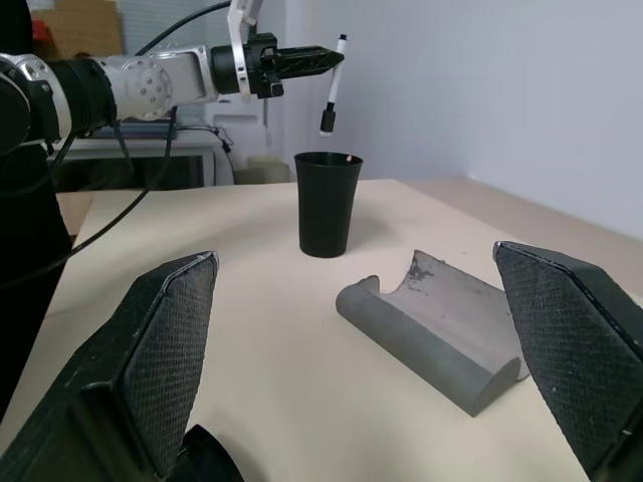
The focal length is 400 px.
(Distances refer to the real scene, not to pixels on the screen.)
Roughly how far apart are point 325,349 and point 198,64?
30.8 cm

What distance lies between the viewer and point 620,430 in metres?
0.061

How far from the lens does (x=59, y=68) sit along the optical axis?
318 mm

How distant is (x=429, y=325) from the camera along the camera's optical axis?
338 mm

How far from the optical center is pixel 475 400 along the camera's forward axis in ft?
0.841

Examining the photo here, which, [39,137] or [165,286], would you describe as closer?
[165,286]

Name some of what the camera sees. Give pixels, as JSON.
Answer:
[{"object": "brown cardboard box", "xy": [81, 28]}]

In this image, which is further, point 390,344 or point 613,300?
point 390,344

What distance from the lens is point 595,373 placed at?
0.216 feet

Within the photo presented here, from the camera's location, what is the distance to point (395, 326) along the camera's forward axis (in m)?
0.309

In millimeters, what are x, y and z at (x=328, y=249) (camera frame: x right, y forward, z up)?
(14, 466, -11)

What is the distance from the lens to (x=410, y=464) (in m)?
0.220

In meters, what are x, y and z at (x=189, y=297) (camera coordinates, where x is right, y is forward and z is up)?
(-0.026, 0.081, -0.012)

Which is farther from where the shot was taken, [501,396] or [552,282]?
[501,396]

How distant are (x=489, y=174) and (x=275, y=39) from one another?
0.547m

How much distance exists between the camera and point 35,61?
0.982ft

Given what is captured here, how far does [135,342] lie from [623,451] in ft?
0.259
